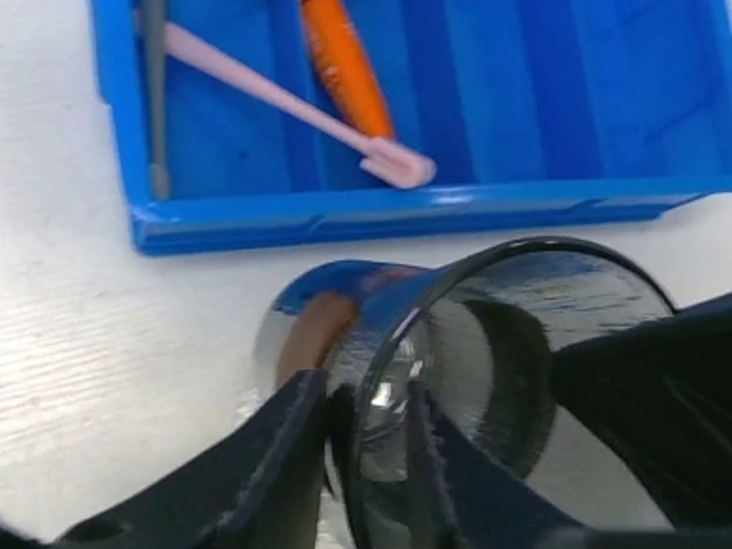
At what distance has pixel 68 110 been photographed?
1.256ft

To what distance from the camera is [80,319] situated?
36.5 centimetres

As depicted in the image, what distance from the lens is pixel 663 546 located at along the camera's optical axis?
0.03 metres

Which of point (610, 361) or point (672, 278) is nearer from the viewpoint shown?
point (610, 361)

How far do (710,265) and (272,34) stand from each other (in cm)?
32.4

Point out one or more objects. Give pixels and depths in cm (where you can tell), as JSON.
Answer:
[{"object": "clear cup", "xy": [525, 321]}, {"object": "thin dark brush", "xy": [151, 57], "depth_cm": 36.5}, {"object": "blue bin", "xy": [619, 36], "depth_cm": 50.5}, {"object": "orange toothpaste", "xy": [338, 46], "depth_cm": 39.9}, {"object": "pale toothbrush", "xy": [289, 102], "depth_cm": 35.5}]

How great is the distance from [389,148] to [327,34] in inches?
4.03

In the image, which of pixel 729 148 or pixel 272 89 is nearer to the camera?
pixel 272 89

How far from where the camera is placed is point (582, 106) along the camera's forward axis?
430mm

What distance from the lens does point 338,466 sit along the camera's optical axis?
14.0 centimetres

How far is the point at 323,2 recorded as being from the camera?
40.2 cm

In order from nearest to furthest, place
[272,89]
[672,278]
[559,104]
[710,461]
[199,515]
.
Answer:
1. [199,515]
2. [710,461]
3. [272,89]
4. [559,104]
5. [672,278]

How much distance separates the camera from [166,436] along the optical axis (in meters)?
0.37

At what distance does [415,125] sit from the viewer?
1.437ft

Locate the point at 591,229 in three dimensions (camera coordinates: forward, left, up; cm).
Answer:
(47.3, -14.5, 2.9)

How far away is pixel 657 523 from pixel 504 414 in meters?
0.05

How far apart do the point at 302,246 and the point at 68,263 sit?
0.12 meters

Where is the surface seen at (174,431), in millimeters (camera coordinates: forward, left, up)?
(369, 95, -78)
